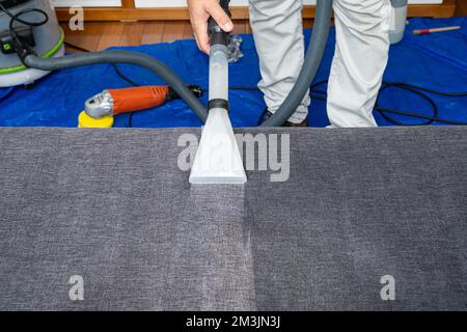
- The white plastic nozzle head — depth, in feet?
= 5.3
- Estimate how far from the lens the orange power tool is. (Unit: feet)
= 7.2
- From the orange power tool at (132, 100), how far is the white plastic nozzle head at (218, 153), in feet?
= 2.1
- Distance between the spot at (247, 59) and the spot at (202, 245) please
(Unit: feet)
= 3.6
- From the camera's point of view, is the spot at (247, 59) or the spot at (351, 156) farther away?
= spot at (247, 59)
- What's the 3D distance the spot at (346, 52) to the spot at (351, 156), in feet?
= 1.2
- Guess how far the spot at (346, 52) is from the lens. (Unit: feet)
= 6.4
